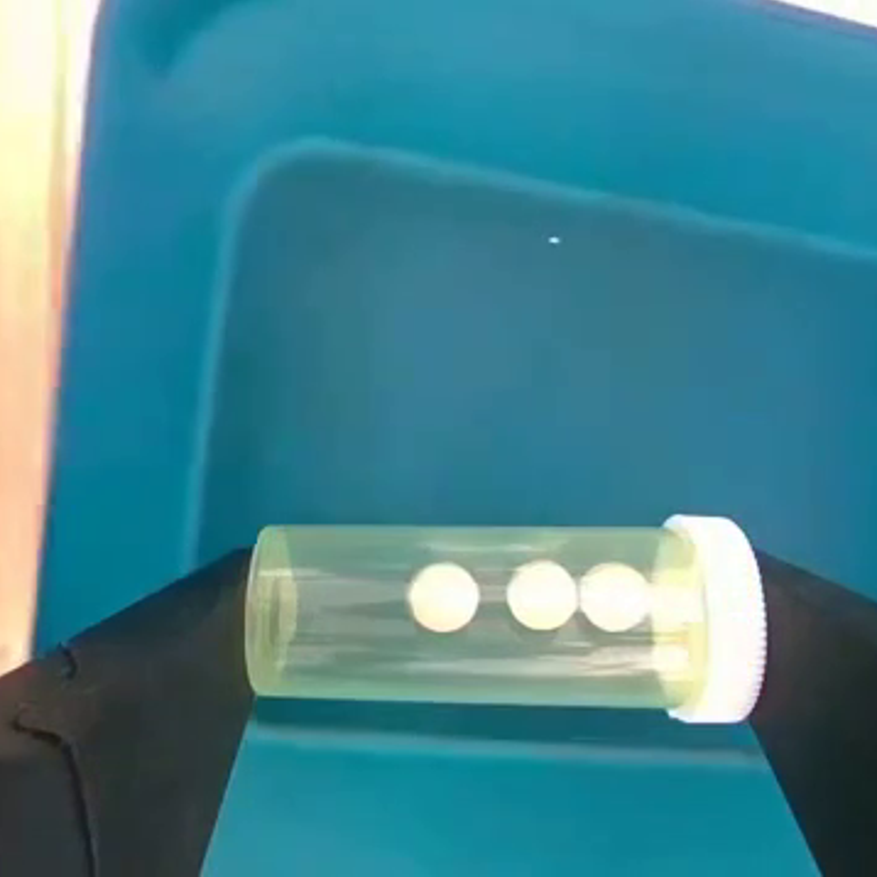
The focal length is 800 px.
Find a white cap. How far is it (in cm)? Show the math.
Position in the image: (721, 704)
Endpoints: (713, 517), (719, 720)
Span in the image = sqrt((719 - 713)^2 + (720 - 517)^2) = 203 px
Physical span: about 2.5 cm
Distance from the camera = focal length * physical span / span in the image = 800 * 2.5 / 203 = 9.9 cm
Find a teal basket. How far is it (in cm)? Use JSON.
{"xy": [547, 260], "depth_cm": 15.0}
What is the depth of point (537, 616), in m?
0.095
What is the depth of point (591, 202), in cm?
14.9
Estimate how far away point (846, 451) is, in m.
0.164
